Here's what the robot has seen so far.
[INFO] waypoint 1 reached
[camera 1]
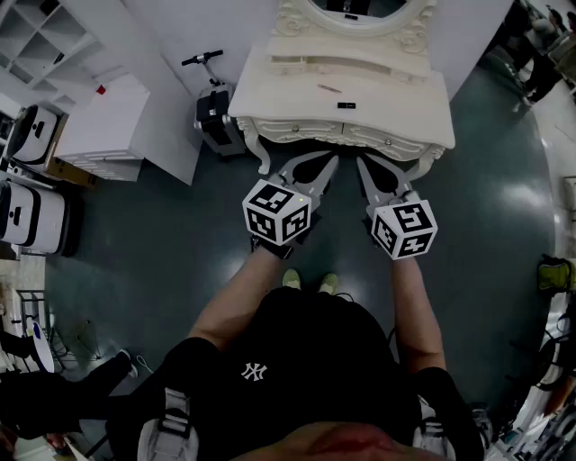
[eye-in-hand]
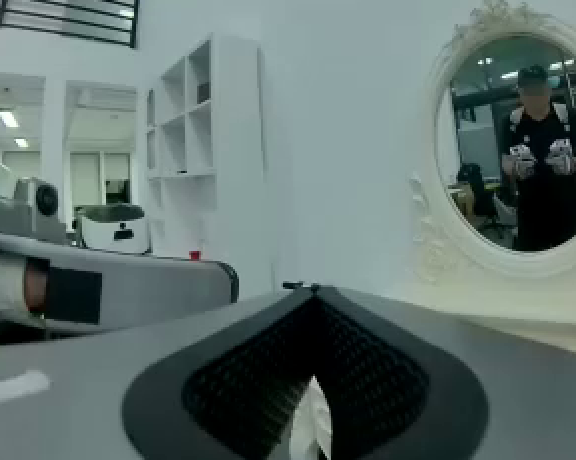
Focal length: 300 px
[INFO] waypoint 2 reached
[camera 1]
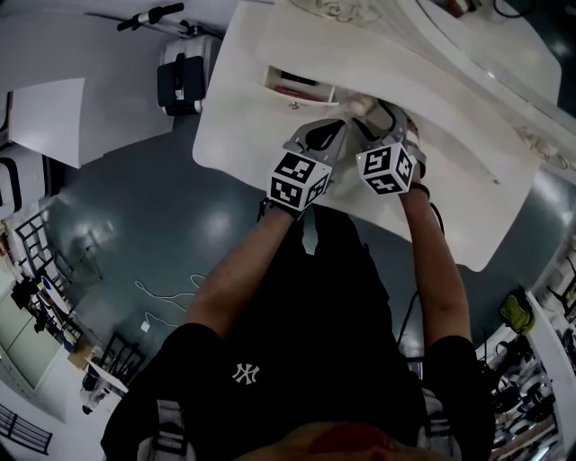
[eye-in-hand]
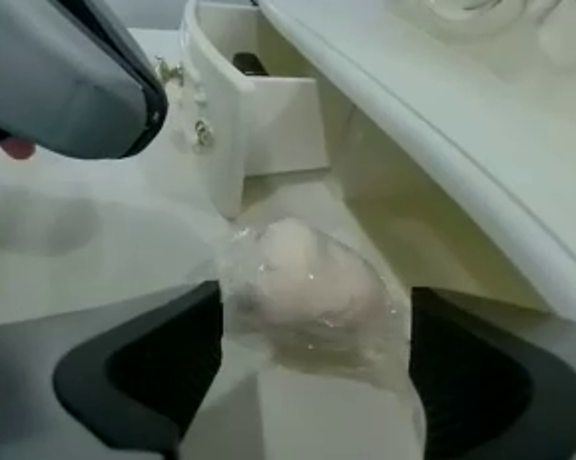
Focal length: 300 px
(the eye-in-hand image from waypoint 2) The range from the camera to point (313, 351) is 124 mm.
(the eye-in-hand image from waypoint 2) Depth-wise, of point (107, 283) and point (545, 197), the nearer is point (545, 197).
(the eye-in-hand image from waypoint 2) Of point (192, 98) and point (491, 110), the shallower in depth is point (491, 110).
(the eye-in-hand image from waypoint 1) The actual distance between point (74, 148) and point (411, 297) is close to 5603 mm.
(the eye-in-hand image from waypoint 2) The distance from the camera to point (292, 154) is 157 mm.
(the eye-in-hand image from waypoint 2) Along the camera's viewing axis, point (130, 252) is 137 mm out.
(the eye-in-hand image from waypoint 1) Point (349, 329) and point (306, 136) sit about 1132 mm from each other.
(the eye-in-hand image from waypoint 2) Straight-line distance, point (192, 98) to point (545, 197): 149 mm.
